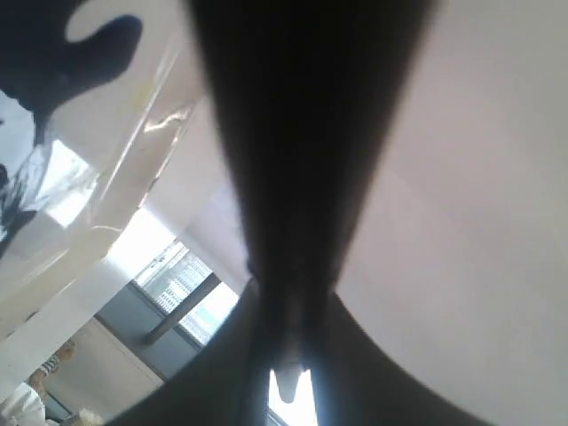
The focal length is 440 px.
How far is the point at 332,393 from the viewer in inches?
2.49

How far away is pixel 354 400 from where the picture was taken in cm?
6.3

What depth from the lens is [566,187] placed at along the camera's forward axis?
16.38 inches

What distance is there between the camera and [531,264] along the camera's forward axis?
1.562 ft

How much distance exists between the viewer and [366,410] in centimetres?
6.0

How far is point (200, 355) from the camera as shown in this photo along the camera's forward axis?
0.07 metres

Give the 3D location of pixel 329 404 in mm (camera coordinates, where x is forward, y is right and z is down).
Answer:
(60, 6, 29)

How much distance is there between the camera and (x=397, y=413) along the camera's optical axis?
0.06 m

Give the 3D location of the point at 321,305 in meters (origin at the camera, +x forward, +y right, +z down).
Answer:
(0.092, 0.008, 0.024)

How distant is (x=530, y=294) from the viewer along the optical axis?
19.46 inches

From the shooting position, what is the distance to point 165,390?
6.6 cm
